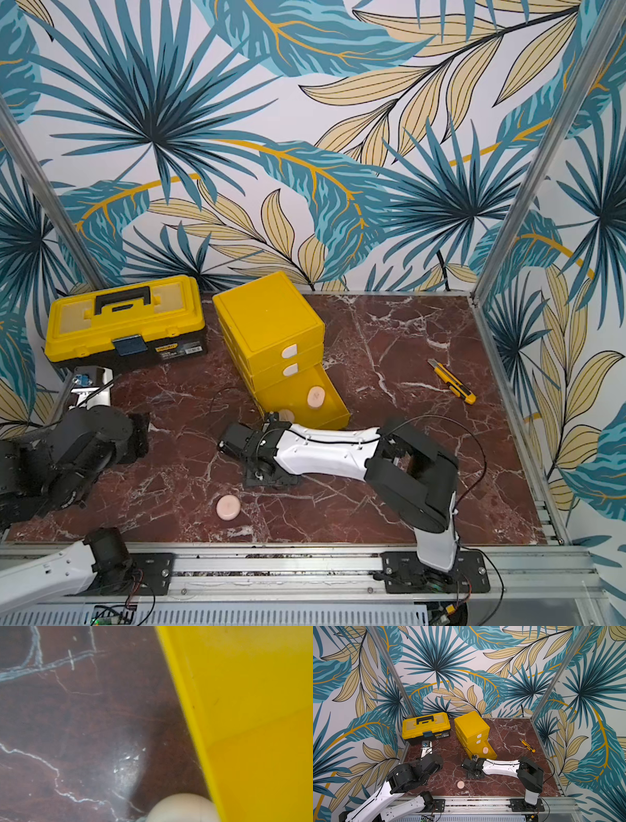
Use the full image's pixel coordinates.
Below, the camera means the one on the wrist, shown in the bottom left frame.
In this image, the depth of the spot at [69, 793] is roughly 4.5 inches.
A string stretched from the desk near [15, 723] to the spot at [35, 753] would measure 0.8 inches.
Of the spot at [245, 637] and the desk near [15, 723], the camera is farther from the desk near [15, 723].
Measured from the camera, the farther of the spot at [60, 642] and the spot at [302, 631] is the spot at [60, 642].
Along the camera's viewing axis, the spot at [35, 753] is 4.5 inches out.
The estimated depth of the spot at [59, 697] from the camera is 4.2 inches.
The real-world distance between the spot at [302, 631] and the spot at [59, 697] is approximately 5.0 inches.
